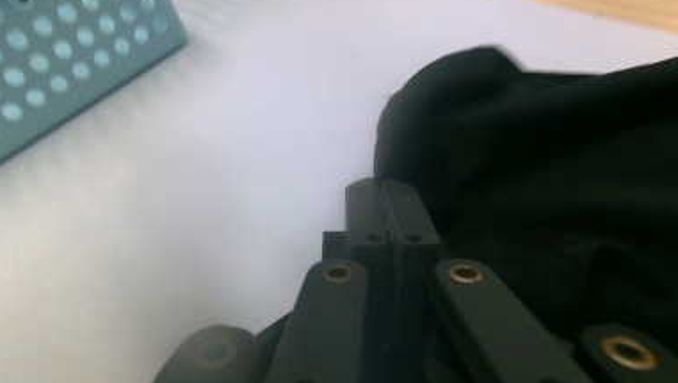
1. What depth does the camera see pixel 522,225 at?
~0.143 metres.
2. How far off is pixel 614,56 from whoever took this picture?
~0.197 metres.
3. From the viewpoint of this shot, is pixel 38,307 under 0.4 metres away? Write 1 for yes and 0 for no.
1
4. Find the distance between pixel 315,166 and pixel 614,56.
~0.165 metres.
5. what depth is pixel 548,54 at
~0.207 metres.
6. Who's closer to the camera, pixel 121,344 or pixel 566,73?
Pixel 121,344.
7. Tell me the distance from the viewpoint to pixel 315,166.
~0.192 metres.
